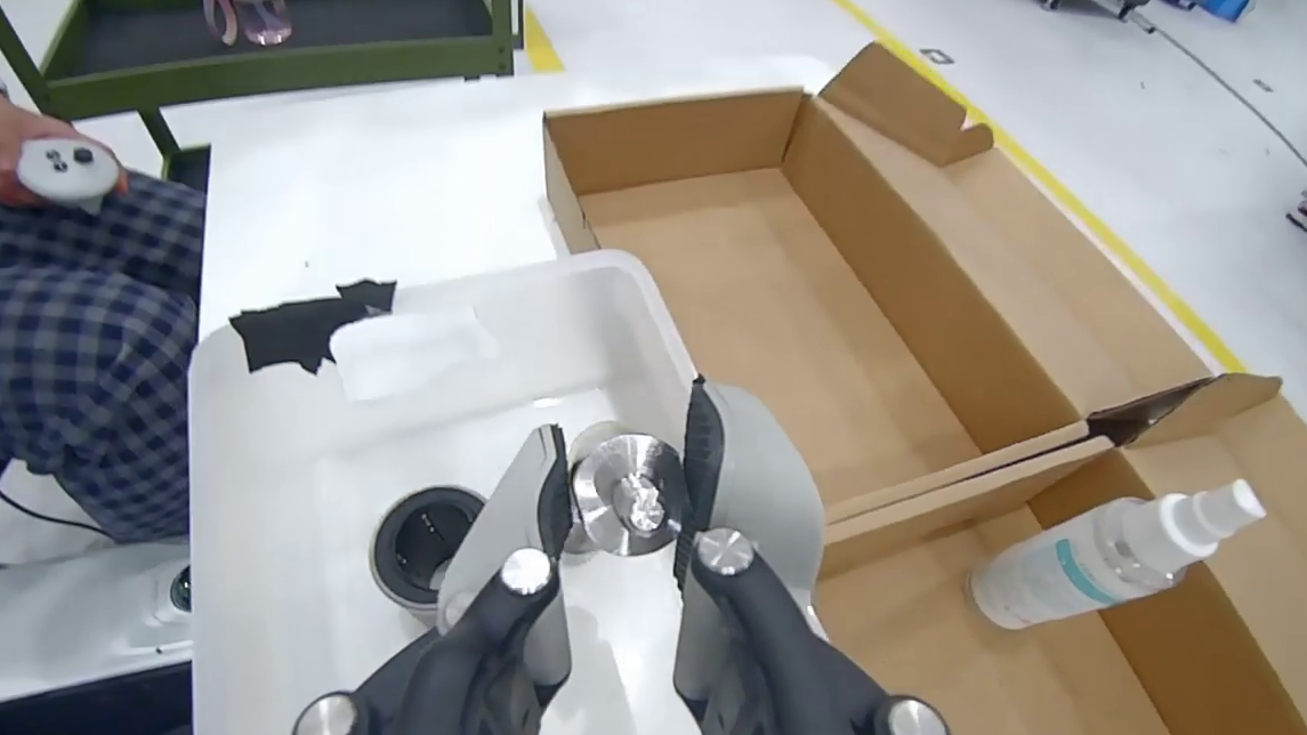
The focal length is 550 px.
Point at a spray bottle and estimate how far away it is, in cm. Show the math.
Position in the image: (1098, 557)
Edges: (1102, 505), (1134, 600)
Size in pixels = √((1134 - 1102)² + (600 - 505)²) = 100 px
True size ≈ 4.2 cm
Distance = focal length × true size / size in pixels = 550 × 4.2 / 100 = 23.1 cm
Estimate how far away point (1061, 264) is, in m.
0.459
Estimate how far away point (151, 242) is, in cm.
47.3
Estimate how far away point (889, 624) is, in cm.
28.2
